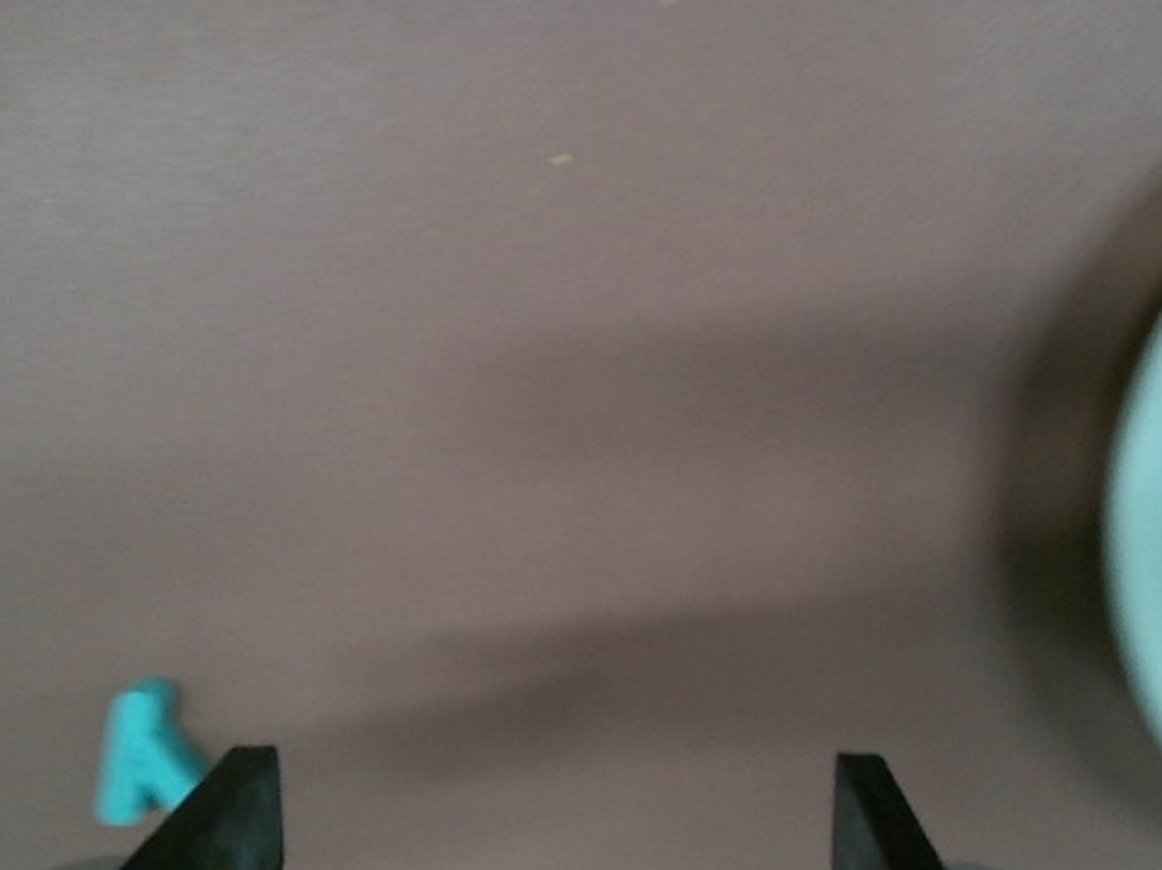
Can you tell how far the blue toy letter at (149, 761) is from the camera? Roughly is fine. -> Roughly 22 centimetres from the viewpoint.
